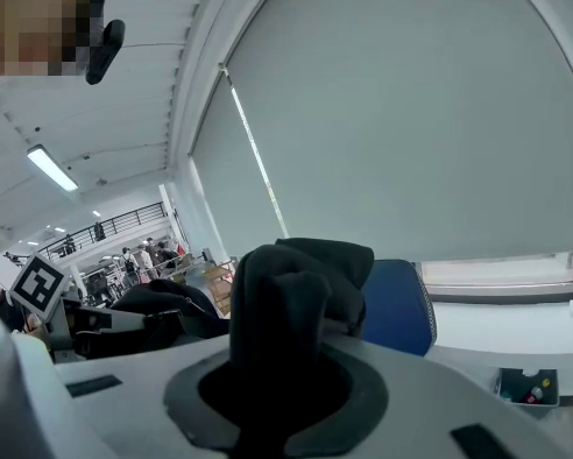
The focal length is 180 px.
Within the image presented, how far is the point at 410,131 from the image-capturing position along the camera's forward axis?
0.564m

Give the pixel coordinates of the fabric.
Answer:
(290, 306)

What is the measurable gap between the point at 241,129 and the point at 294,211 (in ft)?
2.805

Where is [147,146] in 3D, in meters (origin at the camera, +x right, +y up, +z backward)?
(-2.192, 1.339, -2.208)

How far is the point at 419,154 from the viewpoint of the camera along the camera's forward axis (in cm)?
57.1

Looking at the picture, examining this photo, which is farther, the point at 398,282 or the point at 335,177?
the point at 335,177

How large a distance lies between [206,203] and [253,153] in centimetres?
168.5

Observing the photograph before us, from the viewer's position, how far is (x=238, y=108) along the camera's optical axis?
131.3 cm

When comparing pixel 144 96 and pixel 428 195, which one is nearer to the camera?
pixel 428 195

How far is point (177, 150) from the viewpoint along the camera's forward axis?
8.094ft

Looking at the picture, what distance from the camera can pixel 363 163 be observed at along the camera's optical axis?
76.3cm

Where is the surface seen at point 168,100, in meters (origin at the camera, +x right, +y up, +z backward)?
(-1.449, 1.606, -1.653)

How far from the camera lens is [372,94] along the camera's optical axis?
2.009 feet

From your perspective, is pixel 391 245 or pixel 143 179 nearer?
pixel 391 245

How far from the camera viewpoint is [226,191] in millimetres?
1975

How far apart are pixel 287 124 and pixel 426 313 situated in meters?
1.161

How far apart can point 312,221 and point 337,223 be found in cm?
18.6

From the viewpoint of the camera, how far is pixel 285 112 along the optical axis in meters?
0.983
